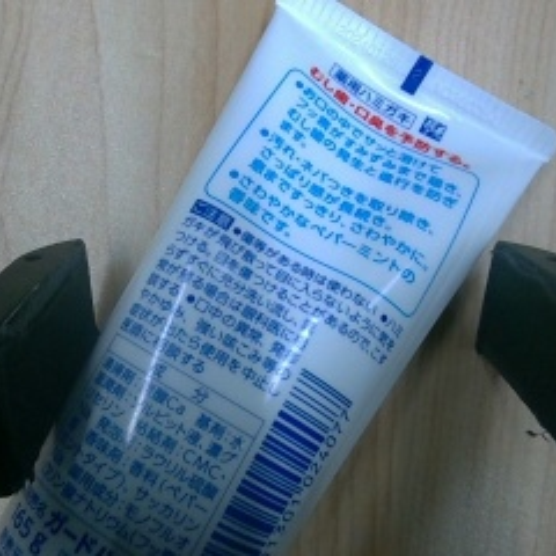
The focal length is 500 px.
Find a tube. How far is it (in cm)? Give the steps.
Position in the image: (367, 167)
Opposite edges: (141, 264), (386, 395)
Size in the image = √((386 - 141)² + (395 - 264)²) = 278 px
True size ≈ 5.0 cm
Distance from the camera = focal length × true size / size in the image = 500 × 5.0 / 278 = 9.0 cm
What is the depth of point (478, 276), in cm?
10.4
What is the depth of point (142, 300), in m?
0.085
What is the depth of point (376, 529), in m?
0.100
